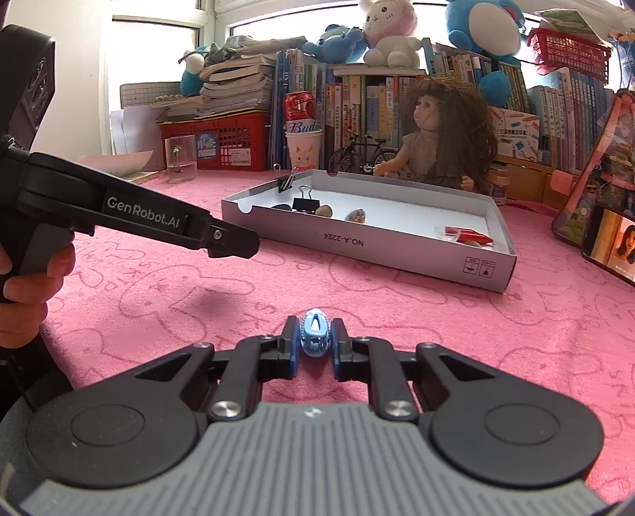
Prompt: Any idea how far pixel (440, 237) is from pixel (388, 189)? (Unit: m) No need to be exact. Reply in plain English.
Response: Going straight from pixel (440, 237) to pixel (388, 189) covers 0.16 m.

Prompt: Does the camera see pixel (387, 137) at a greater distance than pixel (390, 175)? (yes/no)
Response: yes

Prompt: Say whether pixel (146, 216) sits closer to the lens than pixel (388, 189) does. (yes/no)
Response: yes

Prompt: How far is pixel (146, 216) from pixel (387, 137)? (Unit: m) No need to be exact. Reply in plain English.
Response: The Euclidean distance from pixel (146, 216) to pixel (387, 137) measures 0.60 m.

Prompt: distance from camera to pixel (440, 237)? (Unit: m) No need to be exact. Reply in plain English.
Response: Pixel (440, 237) lies at roughly 0.32 m from the camera.

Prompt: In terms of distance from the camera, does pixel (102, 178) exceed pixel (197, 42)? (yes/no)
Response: no

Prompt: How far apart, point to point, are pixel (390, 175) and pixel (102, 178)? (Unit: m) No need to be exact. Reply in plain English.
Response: The distance from pixel (390, 175) to pixel (102, 178) is 0.47 m.

